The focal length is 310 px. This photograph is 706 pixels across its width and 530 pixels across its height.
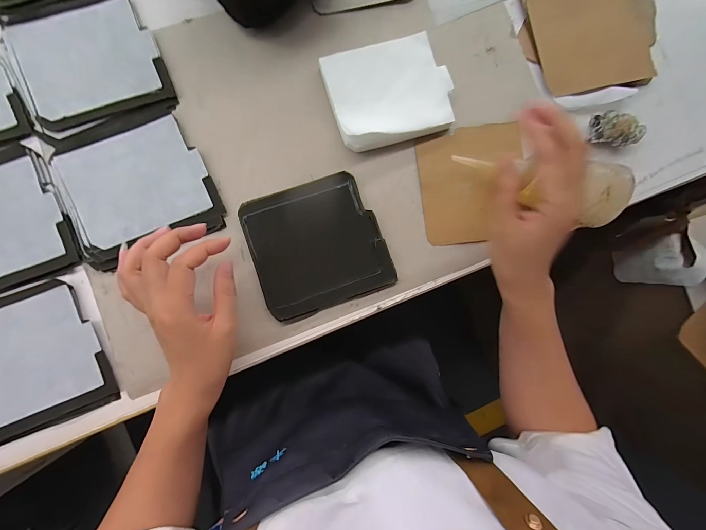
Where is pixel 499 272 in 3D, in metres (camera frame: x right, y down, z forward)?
(0.136, 0.007, 0.284)

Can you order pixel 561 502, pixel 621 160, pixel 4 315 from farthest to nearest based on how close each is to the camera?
pixel 621 160 > pixel 4 315 > pixel 561 502

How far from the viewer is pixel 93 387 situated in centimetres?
30.2

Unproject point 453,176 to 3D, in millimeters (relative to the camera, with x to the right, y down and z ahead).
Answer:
(111, -99, 341)

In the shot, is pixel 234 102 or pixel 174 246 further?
pixel 234 102

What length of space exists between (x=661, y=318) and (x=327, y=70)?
0.561m

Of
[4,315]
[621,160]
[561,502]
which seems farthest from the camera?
[621,160]

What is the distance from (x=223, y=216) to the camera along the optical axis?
329 mm

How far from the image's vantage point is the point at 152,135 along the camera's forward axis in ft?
1.053

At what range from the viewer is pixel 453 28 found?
36.4 centimetres

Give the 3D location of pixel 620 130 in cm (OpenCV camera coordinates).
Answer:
(30.2, -15.1, 34.6)

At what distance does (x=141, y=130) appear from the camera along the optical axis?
320 millimetres

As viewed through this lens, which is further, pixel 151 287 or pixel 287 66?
pixel 287 66

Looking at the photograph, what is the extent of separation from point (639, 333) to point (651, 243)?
15.5cm

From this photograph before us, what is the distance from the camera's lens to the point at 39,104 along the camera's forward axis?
0.317 meters

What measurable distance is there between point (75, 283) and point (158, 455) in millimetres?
189

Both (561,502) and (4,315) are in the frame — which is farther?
(4,315)

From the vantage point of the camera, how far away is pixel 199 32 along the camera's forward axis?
33.8cm

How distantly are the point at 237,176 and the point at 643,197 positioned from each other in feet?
1.583

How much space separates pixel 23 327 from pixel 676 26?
921mm

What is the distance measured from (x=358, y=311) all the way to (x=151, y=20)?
1.269ft

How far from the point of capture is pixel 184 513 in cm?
30.3

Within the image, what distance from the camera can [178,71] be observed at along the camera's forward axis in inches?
13.08
